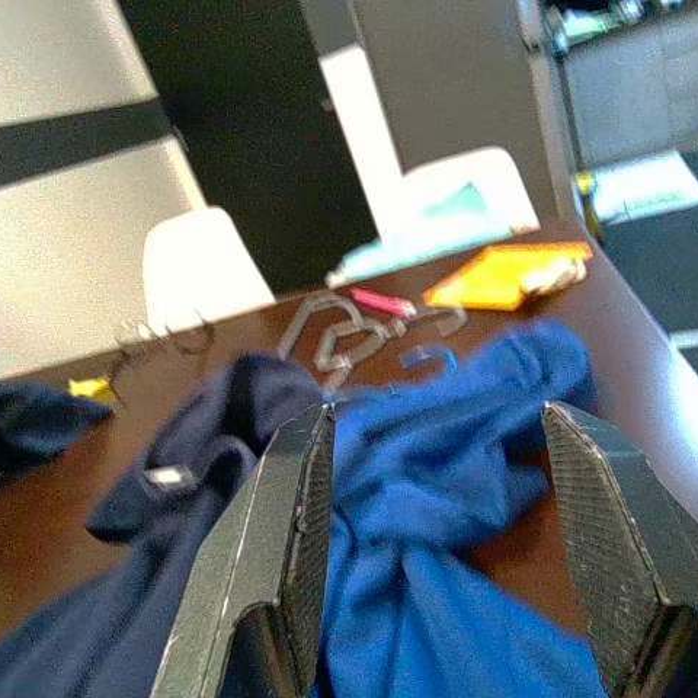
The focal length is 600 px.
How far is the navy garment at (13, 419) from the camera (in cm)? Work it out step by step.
Real size ≈ 8.6 cm
Edge pixels: (8, 473), (17, 384)
Size in pixels = √((17 - 8)² + (473 - 384)²) = 89 px
Distance from the camera = focal length × real size / size in pixels = 600 × 8.6 / 89 = 58.0 cm
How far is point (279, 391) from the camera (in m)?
0.340
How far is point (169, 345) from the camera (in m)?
0.824
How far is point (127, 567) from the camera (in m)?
0.295
